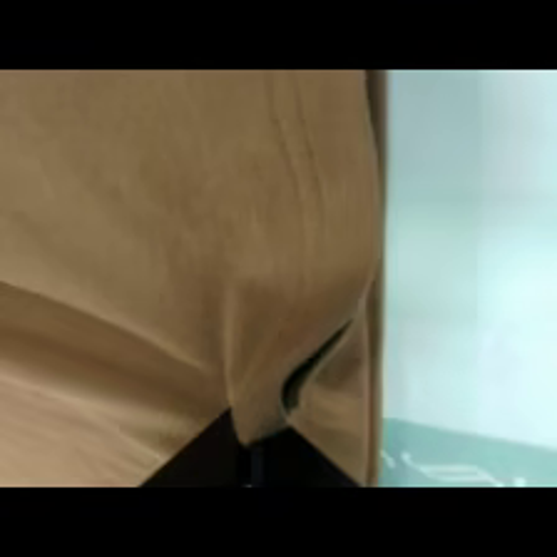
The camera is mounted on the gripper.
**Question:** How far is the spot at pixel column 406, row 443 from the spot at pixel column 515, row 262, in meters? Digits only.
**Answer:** 0.086

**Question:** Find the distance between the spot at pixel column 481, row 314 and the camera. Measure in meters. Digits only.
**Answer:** 0.164

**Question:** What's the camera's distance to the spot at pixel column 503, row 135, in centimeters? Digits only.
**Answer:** 13.3

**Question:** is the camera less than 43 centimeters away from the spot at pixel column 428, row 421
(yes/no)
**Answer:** Yes.

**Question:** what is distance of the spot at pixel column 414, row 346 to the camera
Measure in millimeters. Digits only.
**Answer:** 181

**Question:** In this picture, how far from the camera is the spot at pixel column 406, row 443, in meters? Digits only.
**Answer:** 0.208

